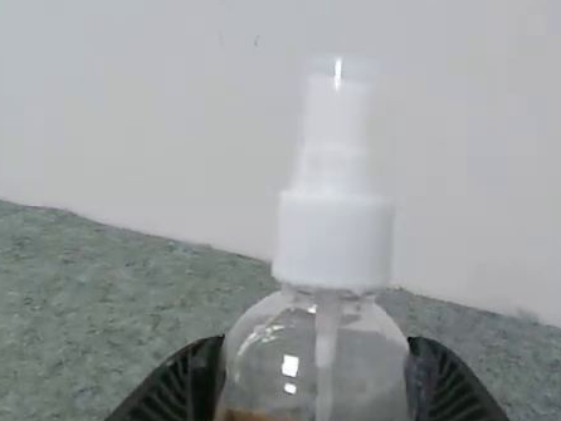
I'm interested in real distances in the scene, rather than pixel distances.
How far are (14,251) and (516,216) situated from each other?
0.298 meters

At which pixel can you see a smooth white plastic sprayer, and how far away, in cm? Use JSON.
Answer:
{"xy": [332, 230], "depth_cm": 10.8}

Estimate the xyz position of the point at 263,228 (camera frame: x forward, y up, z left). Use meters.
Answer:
(0.354, -0.011, 0.010)

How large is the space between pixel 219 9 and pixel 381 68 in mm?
95

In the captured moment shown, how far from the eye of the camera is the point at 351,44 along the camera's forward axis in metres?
0.294

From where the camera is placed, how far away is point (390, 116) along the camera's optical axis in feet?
0.981

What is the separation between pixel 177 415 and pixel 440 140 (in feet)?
0.754

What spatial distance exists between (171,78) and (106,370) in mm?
170

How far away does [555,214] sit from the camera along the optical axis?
282 millimetres

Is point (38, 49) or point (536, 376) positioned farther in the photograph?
point (38, 49)

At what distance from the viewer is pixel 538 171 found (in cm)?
27.8

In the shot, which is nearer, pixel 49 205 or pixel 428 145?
pixel 428 145

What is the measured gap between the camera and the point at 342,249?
0.355 feet

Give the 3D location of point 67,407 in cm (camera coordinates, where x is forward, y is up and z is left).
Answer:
(24.6, -8.3, 8.9)

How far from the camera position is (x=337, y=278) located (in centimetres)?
10.8

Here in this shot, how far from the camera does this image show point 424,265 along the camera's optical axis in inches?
12.62

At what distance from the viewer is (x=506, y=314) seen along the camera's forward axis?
310mm
